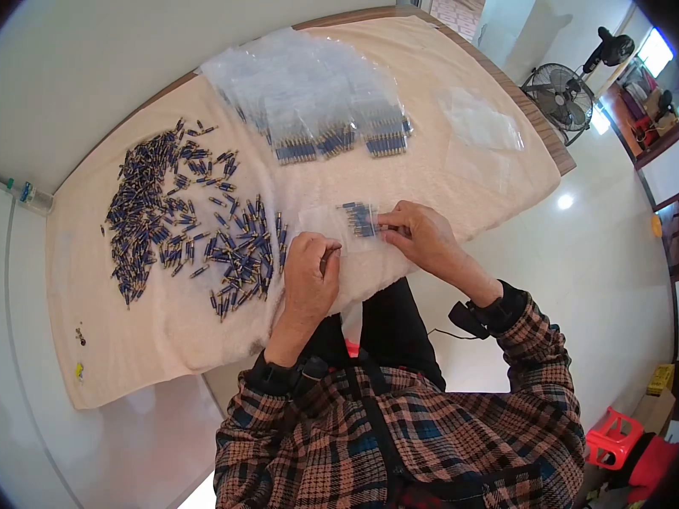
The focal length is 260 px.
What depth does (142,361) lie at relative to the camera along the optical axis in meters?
0.338

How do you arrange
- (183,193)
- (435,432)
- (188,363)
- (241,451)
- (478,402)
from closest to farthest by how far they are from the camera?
(435,432) < (241,451) < (478,402) < (188,363) < (183,193)

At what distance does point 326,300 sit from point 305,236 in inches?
3.43

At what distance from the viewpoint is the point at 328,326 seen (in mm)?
635

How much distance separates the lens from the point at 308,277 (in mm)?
303

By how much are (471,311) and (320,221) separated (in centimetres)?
25.2

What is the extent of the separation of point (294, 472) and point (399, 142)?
486 millimetres

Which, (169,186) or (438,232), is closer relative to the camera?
(438,232)

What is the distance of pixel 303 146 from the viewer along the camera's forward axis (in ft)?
1.285

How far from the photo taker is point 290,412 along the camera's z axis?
414mm

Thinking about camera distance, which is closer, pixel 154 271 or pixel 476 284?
pixel 476 284

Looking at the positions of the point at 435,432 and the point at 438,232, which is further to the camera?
the point at 438,232

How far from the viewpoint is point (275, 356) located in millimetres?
308

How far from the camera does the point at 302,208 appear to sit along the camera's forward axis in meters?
0.383

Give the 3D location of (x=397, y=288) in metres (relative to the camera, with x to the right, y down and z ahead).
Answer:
(0.144, 0.083, 0.637)

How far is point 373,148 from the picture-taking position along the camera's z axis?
395 millimetres

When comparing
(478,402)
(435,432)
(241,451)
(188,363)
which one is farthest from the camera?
(188,363)

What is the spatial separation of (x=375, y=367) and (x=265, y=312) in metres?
0.214

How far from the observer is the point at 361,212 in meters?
0.372

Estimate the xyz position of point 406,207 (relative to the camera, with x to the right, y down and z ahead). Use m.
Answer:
(0.092, -0.064, 0.344)

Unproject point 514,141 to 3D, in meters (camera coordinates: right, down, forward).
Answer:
(0.348, -0.222, 0.393)

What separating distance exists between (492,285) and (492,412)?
167 millimetres

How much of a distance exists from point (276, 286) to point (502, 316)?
30.9cm
